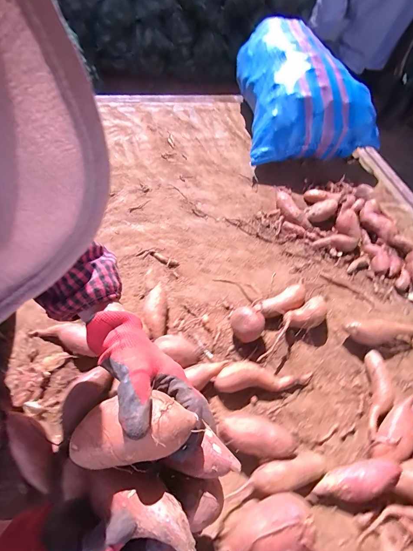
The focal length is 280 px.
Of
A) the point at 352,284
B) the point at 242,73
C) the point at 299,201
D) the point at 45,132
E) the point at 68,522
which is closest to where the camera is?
the point at 45,132

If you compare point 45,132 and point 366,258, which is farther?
point 366,258

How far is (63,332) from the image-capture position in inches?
22.00

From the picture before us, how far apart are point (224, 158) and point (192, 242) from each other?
428 mm

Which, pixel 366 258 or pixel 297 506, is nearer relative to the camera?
pixel 297 506

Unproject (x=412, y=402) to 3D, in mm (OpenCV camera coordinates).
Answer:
(390, 240, 532)

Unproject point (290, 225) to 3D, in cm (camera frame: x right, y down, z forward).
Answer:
(23.9, -14.1, 80.0)

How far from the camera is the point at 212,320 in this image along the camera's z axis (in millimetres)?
631

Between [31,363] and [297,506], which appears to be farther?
[31,363]

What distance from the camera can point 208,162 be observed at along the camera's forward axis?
0.989 m

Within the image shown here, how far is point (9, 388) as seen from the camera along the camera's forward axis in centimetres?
52.8

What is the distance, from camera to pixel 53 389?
20.78 inches

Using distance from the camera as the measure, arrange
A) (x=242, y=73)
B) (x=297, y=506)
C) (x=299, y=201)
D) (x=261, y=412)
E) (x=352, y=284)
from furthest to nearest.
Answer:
(x=242, y=73) → (x=299, y=201) → (x=352, y=284) → (x=261, y=412) → (x=297, y=506)

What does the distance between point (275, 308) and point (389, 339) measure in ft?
0.805

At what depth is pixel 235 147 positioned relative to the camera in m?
1.057

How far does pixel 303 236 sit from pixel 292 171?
0.365 meters

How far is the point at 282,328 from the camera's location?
1.937ft

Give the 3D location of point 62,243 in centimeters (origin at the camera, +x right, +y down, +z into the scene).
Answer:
(-7.5, -1.7, 14.6)

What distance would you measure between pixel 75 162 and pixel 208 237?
26.72 inches

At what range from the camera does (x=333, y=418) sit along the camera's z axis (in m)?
0.540

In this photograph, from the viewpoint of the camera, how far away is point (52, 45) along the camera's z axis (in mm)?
81

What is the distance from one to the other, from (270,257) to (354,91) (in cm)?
61.6

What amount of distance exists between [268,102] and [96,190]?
39.57 inches
